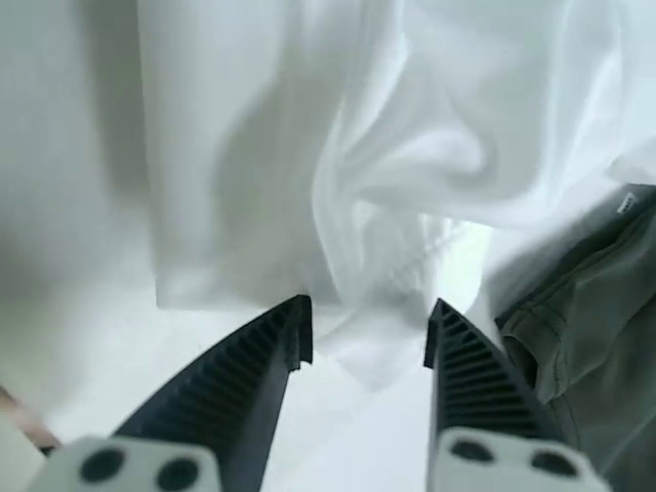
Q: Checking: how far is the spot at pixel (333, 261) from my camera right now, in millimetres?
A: It's about 140 millimetres away.
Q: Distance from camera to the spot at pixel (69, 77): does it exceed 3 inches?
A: Yes.
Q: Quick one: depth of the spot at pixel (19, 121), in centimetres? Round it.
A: Maybe 11 centimetres.
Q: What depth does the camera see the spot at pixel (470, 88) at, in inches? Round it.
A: It's 6 inches away.
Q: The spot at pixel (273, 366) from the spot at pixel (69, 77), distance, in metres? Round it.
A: Around 0.09 metres, point to point.
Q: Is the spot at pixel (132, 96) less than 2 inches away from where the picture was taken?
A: No.
